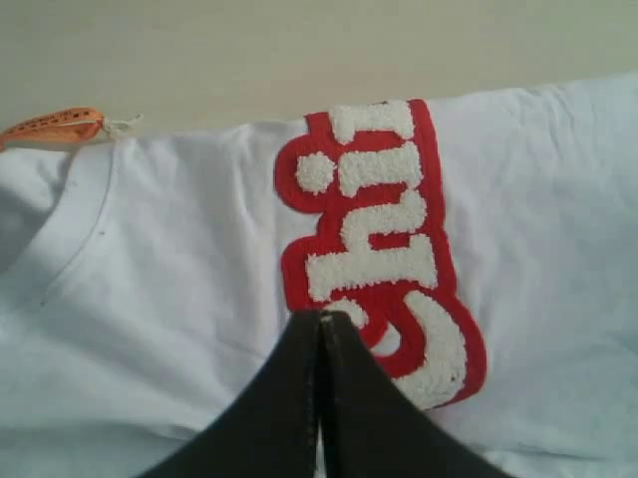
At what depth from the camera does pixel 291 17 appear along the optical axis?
0.325 metres

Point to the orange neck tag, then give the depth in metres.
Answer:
[54,122], 0.276 metres

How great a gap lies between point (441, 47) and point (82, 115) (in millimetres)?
228

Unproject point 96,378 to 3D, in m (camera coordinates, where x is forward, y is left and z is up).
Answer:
(0.229, 0.102, -0.075)

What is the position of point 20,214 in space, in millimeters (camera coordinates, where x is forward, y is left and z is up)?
(254, 152, 1)

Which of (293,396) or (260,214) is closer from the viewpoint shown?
(293,396)

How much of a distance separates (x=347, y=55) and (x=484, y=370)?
0.676ft

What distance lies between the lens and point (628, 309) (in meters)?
0.274

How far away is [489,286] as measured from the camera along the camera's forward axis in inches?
10.60

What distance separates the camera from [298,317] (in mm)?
111

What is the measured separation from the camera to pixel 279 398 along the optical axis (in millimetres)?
78

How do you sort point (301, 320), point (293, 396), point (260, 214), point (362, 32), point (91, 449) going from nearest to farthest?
1. point (293, 396)
2. point (301, 320)
3. point (91, 449)
4. point (260, 214)
5. point (362, 32)

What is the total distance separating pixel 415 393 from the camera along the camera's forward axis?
9.63 inches

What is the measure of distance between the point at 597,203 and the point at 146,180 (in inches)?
10.35

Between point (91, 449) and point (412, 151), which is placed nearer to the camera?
point (91, 449)

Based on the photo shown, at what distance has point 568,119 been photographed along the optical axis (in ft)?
1.045

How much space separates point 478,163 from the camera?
0.974 ft

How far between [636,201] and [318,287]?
203 millimetres
